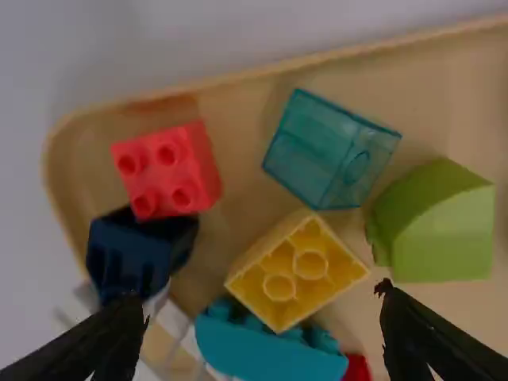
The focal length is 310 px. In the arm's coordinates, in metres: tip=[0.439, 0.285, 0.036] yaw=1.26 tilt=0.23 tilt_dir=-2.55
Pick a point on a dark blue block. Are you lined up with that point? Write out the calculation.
Dark blue block: at (131, 254)
Spot straight below the gripper: (275, 260)
Gap right in the image ≈ -0.054 m
Gap up in the image ≈ 0.002 m
Image right, in the arm's axes = (cos(yaw), sin(yaw)) = (cos(1.26), sin(1.26)) = (0.306, 0.952)
Image up, in the arm's axes = (-sin(yaw), cos(yaw)) = (-0.952, 0.306)
Move = gap right × image right + gap up × image up = -0.054 × (0.306, 0.952) + 0.002 × (-0.952, 0.306) = (-0.018, -0.051) m
Target = tip + move = (0.439, 0.285) + (-0.018, -0.051) = (0.421, 0.234) m
Length of the move = √((-0.018)² + (-0.051)²) = 0.054 m
Lined up (within 0.02 m)? 0.054 ≥ 0.02, so no
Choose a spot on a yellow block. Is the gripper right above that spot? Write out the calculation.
Yellow block: at (298, 270)
Spot straight below the gripper: (275, 260)
Gap right in the image ≈ 0.009 m
Gap up in the image ≈ -0.002 m
Image right, in the arm's axes = (cos(yaw), sin(yaw)) = (cos(1.26), sin(1.26)) = (0.306, 0.952)
Image up, in the arm's axes = (-sin(yaw), cos(yaw)) = (-0.952, 0.306)
Move = gap right × image right + gap up × image up = 0.009 × (0.306, 0.952) + (-0.002) × (-0.952, 0.306) = (0.005, 0.008) m
Target = tip + move = (0.439, 0.285) + (0.005, 0.008) = (0.444, 0.293) m
Length of the move = √(0.005² + 0.008²) = 0.009 m
Lined up (within 0.02 m)? 0.009 < 0.02, so yes
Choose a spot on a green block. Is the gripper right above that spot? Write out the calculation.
Green block: at (436, 223)
Spot straight below the gripper: (275, 260)
Gap right in the image ≈ 0.054 m
Gap up in the image ≈ 0.022 m
Image right, in the arm's axes = (cos(yaw), sin(yaw)) = (cos(1.26), sin(1.26)) = (0.306, 0.952)
Image up, in the arm's axes = (-sin(yaw), cos(yaw)) = (-0.952, 0.306)
Move = gap right × image right + gap up × image up = 0.054 × (0.306, 0.952) + 0.022 × (-0.952, 0.306) = (-0.004, 0.058) m
Target = tip + move = (0.439, 0.285) + (-0.004, 0.058) = (0.435, 0.343) m
Length of the move = √((-0.004)² + 0.058²) = 0.058 m
Lined up (within 0.02 m)? 0.058 ≥ 0.02, so no
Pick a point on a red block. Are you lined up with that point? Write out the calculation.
Red block: at (168, 169)
Spot straight below the gripper: (275, 260)
Gap right in the image ≈ -0.042 m
Gap up in the image ≈ 0.035 m
Image right, in the arm's axes = (cos(yaw), sin(yaw)) = (cos(1.26), sin(1.26)) = (0.306, 0.952)
Image up, in the arm's axes = (-sin(yaw), cos(yaw)) = (-0.952, 0.306)
Move = gap right × image right + gap up × image up = -0.042 × (0.306, 0.952) + 0.035 × (-0.952, 0.306) = (-0.046, -0.029) m
Target = tip + move = (0.439, 0.285) + (-0.046, -0.029) = (0.393, 0.256) m
Length of the move = √((-0.046)² + (-0.029)²) = 0.054 m
Lined up (within 0.02 m)? 0.054 ≥ 0.02, so no
